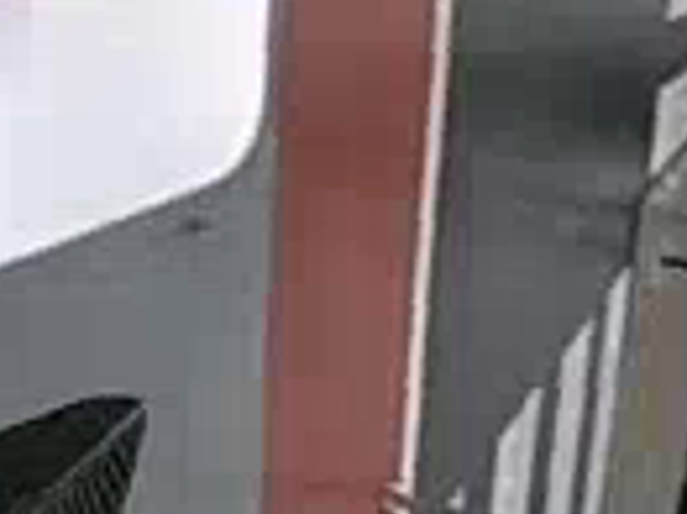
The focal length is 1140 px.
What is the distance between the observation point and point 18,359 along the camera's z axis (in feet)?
5.63

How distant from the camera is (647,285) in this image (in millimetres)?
6745

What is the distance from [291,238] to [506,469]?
2.33 m

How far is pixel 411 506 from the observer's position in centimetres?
327.7

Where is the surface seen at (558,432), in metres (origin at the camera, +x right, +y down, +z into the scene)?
(1.013, 0.822, 5.311)

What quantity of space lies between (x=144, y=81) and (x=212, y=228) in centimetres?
172.9

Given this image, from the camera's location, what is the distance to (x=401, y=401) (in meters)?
3.44

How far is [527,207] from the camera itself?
168.19 inches

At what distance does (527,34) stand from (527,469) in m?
2.01

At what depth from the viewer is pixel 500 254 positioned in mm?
4042

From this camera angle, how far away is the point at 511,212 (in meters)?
4.09

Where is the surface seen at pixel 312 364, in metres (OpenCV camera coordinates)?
(-0.064, 0.260, 2.888)

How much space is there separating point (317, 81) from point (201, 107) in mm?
2142

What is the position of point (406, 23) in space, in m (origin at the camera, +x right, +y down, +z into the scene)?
(0.169, -0.610, 2.967)

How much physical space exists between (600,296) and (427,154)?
9.245ft

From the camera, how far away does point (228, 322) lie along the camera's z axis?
2.28m

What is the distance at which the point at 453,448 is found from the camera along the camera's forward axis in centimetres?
395.5
